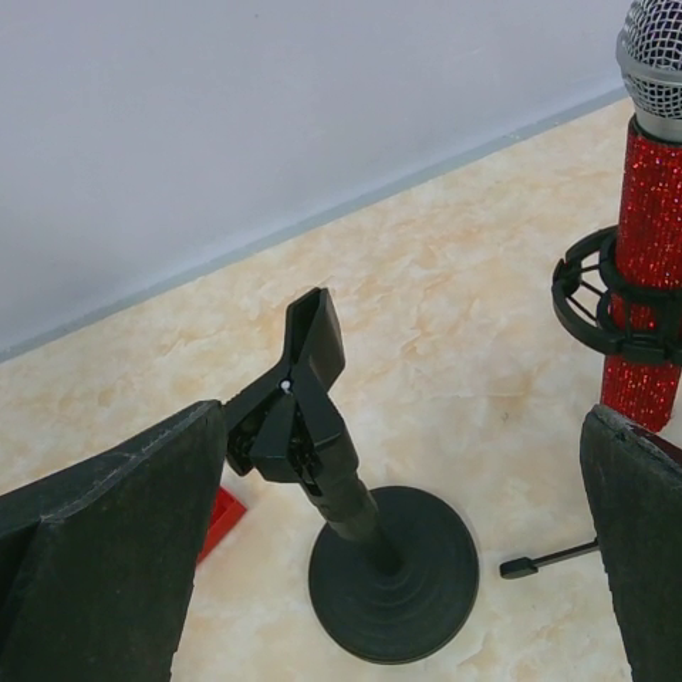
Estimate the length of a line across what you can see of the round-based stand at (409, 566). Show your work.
True size ≈ 10.7 cm
Edges: (326, 630), (464, 525)
Size in the image = √((464 − 326)² + (630 − 525)²) = 173 px
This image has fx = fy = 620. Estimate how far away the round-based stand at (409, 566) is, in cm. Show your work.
Distance = focal length × true size ÷ size in the image = 620 × 10.7 ÷ 173 = 38.3 cm
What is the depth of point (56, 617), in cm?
7.8
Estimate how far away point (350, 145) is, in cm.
59.3
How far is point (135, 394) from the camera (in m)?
0.52
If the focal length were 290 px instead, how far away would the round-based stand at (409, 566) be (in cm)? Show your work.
Distance = focal length × true size ÷ size in the image = 290 × 10.7 ÷ 173 = 17.9 cm
